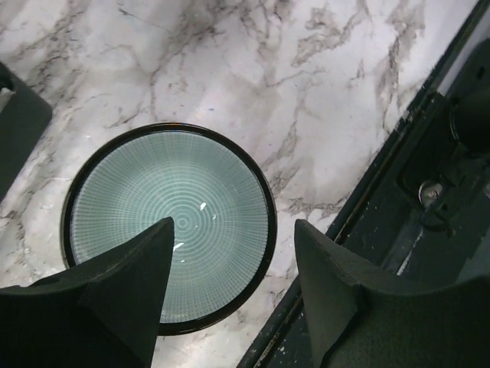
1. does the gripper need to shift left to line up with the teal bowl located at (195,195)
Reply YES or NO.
YES
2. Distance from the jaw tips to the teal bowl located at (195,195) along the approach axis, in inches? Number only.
1.5
